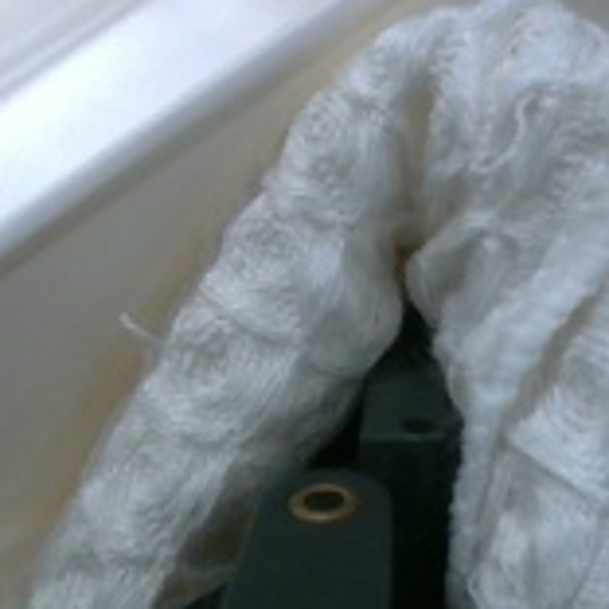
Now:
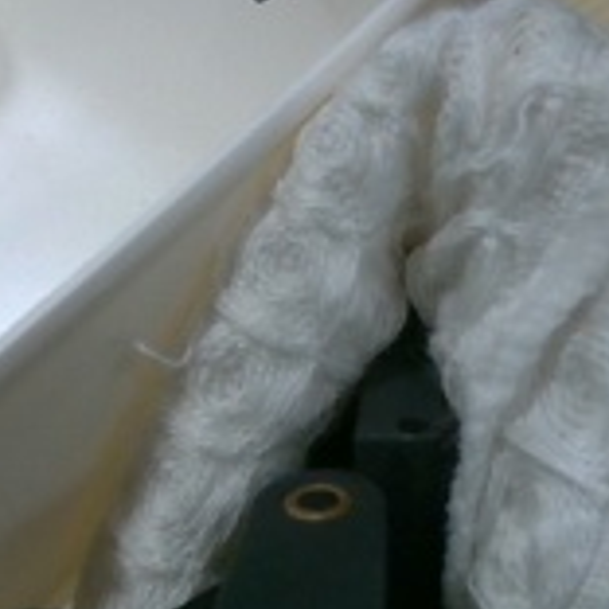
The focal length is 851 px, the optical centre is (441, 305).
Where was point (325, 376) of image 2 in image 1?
moved
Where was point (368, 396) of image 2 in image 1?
on the gripper
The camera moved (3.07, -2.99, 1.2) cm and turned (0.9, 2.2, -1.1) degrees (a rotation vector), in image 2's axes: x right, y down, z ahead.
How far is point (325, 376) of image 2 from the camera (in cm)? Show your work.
Same point in image 1: it moved, so can't triangulate
Estimated depth: about 8.7 cm
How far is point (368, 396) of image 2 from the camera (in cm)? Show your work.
Same point in image 1: it moves with the camera, so can't triangulate
Estimated depth: about 8.5 cm
